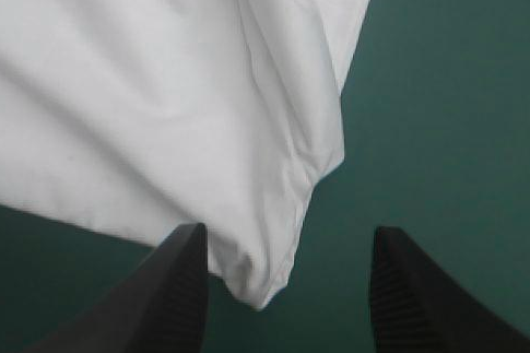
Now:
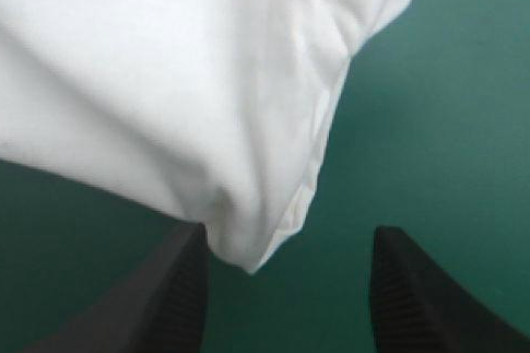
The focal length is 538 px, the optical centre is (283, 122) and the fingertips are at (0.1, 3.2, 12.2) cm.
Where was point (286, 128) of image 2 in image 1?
[278, 224]
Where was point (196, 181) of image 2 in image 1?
[229, 253]
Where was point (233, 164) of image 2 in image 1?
[251, 242]
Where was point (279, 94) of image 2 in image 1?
[276, 205]
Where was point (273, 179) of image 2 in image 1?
[273, 250]
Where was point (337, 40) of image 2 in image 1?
[305, 179]
